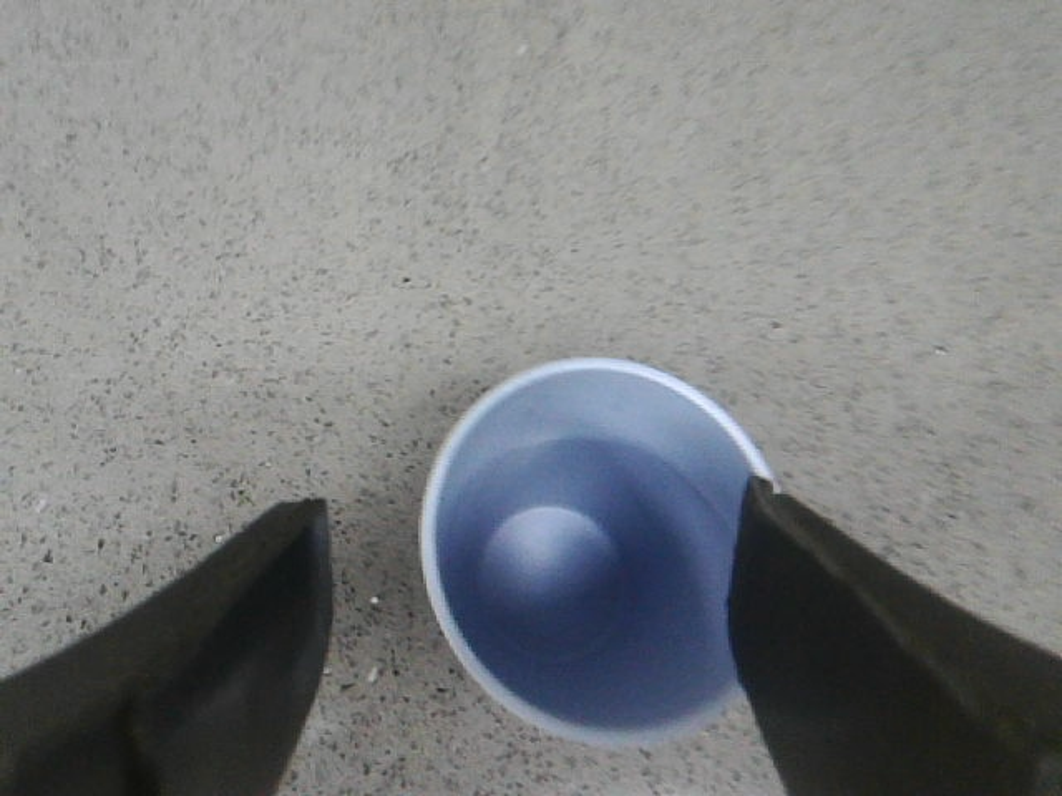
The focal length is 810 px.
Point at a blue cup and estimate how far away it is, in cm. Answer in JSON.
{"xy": [584, 496], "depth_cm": 27.0}
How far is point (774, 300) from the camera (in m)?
0.32
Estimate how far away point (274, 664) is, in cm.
9.1
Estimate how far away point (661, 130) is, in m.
0.34
